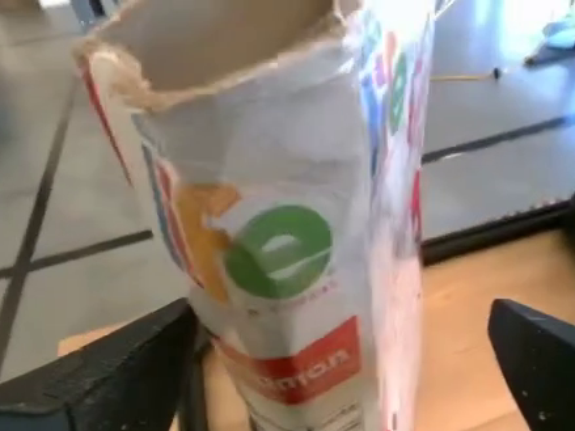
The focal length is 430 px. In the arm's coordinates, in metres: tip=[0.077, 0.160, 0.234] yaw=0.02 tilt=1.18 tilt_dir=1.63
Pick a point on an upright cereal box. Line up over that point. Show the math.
Upright cereal box: at (299, 236)
Spot straight below the gripper: (341, 314)
Error right in the image ≈ -0.007 m
Error up in the image ≈ -0.009 m (measured in the arm's xy plane; from this camera angle, the point appears above the landing spot)
Image right, in the arm's axes = (cos(yaw), sin(yaw)) = (cos(0.02), sin(0.02)) = (1.000, 0.020)
Image up, in the arm's axes = (-sin(yaw), cos(yaw)) = (-0.020, 1.000)
Move = error right × image right + error up × image up = -0.007 × (1.000, 0.020) + (-0.009) × (-0.020, 1.000) = (-0.007, -0.009) m
Target = tip + move = (0.077, 0.160) + (-0.007, -0.009) = (0.070, 0.151) m
Length of the move = √((-0.007)² + (-0.009)²) = 0.011 m
Lined up before moving (within 0.02 m)? 0.011 < 0.02, so yes
